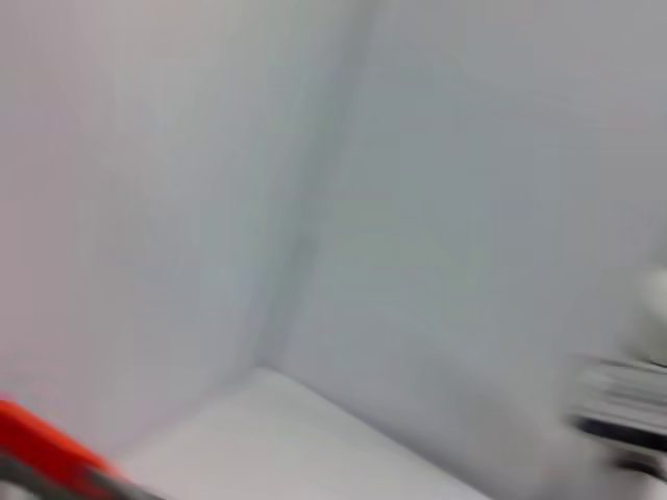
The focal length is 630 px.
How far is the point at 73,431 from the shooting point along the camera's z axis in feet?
1.639

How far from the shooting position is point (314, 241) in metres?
0.806

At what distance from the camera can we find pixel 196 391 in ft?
2.176

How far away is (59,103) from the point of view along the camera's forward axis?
37.1 centimetres

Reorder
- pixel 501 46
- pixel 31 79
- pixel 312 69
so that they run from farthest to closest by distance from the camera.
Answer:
1. pixel 501 46
2. pixel 312 69
3. pixel 31 79

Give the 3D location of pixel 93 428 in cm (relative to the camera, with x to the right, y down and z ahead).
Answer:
(-18.9, 14.2, 52.0)

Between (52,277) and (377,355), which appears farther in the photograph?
(377,355)

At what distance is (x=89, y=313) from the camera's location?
0.458 metres

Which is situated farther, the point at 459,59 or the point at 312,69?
the point at 459,59

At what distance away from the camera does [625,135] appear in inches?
27.72

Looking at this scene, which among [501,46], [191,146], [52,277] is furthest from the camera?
[501,46]

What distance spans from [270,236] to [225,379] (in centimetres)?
17.7

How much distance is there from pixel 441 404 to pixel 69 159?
0.581m

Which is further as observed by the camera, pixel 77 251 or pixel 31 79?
pixel 77 251

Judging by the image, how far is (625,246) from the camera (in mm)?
717

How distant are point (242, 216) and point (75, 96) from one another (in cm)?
24.0

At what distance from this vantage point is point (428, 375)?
32.16 inches

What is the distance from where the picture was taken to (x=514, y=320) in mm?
770

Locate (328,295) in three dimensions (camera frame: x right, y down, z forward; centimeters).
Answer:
(0.3, 5.5, 84.9)

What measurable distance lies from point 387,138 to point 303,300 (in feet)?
0.796

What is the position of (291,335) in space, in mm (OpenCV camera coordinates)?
(-48, 112, 868)

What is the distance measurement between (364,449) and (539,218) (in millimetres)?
348

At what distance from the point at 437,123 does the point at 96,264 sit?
467mm
